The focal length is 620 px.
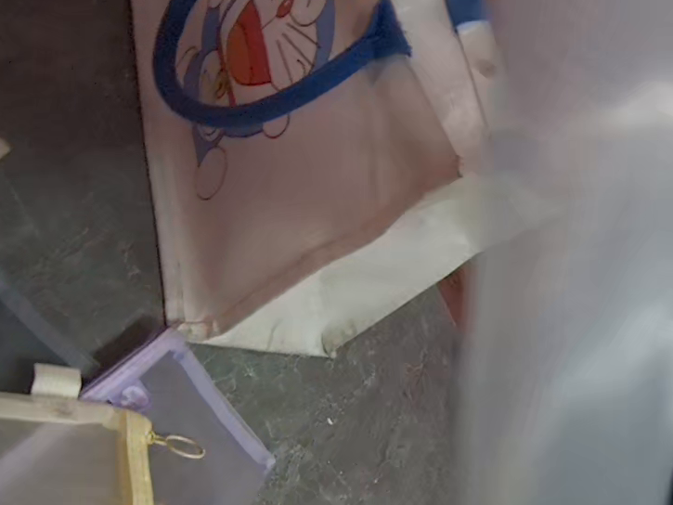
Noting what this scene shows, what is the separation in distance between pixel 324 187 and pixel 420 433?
306 millimetres

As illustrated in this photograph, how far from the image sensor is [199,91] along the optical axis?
519 mm

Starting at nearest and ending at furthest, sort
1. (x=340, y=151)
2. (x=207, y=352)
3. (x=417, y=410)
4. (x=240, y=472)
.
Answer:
(x=340, y=151) → (x=240, y=472) → (x=207, y=352) → (x=417, y=410)

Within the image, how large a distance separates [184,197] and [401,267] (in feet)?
0.536

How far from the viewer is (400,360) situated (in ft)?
2.131

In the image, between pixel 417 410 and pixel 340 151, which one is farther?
pixel 417 410

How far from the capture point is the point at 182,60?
0.535 meters

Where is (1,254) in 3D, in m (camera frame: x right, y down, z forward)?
(-0.175, 0.003, 0.423)

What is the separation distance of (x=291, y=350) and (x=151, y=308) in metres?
0.115

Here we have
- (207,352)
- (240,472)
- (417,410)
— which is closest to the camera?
(240,472)

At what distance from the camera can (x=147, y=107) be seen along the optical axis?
543 millimetres

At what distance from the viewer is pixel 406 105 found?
1.190ft

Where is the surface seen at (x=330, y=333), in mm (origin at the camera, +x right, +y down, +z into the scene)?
(0, 66, 559)

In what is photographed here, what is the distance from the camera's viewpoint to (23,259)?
0.431 meters

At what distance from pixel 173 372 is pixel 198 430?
38 mm

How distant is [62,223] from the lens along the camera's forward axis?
0.457 m

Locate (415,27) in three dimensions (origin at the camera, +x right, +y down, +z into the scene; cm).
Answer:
(7.4, -18.9, 57.5)

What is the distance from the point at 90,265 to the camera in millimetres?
457

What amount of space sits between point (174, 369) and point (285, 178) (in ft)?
0.441

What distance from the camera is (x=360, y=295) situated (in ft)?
1.706

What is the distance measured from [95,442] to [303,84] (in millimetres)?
215

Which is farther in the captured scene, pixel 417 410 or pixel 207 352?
pixel 417 410
